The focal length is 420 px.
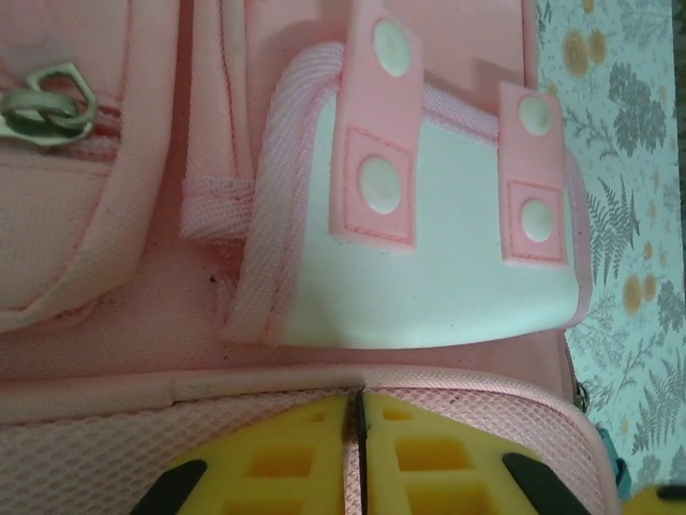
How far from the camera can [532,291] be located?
11.6cm

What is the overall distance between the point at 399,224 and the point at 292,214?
0.084 feet

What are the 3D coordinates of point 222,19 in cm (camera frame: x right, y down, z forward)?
(-2.4, -4.7, 8.1)

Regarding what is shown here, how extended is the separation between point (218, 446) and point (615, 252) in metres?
0.433

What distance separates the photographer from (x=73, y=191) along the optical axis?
0.220 feet

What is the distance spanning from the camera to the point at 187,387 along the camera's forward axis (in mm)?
73

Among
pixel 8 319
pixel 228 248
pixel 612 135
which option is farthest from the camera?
pixel 612 135

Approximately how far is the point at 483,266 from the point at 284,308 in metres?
0.055

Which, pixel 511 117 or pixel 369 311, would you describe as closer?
pixel 369 311

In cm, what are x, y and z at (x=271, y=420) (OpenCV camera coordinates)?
(-1.4, 3.0, 7.7)

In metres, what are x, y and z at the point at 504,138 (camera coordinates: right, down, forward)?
(0.044, -0.033, 0.115)

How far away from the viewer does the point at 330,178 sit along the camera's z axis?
3.32 inches

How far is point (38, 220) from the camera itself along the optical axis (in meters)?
0.064

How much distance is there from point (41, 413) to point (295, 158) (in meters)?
0.060

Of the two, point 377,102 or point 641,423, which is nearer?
point 377,102

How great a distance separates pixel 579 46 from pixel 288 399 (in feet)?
1.342

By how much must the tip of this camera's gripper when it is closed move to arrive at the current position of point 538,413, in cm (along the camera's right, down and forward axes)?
(4.7, 0.5, 1.1)

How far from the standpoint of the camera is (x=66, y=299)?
0.067 metres

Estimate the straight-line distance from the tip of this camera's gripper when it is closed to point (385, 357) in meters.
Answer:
0.015

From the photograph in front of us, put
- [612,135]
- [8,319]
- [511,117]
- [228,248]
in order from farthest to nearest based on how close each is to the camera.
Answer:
[612,135] → [511,117] → [228,248] → [8,319]

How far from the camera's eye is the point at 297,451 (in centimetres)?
6.9

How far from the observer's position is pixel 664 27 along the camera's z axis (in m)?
0.451

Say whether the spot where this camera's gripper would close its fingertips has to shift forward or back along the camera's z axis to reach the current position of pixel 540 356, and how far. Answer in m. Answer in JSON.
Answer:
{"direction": "forward", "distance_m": 0.042}

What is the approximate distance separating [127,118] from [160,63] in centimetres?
1.2

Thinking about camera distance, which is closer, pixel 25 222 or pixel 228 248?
pixel 25 222

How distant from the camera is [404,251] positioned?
94mm

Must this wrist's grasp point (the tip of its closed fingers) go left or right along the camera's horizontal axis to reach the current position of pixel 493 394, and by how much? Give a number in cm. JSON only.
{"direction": "right", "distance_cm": 3.4}
